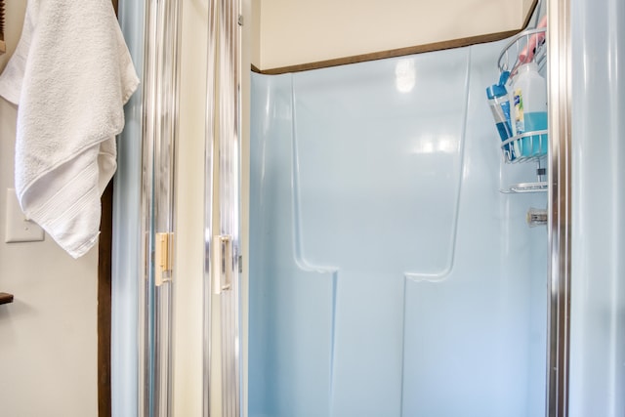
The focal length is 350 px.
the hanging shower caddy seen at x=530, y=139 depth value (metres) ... 0.88
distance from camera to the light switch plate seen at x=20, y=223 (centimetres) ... 70
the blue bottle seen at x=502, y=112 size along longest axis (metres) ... 0.24
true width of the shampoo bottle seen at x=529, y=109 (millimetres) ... 85
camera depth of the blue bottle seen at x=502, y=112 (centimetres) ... 96
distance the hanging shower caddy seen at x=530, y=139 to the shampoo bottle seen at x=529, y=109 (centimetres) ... 7
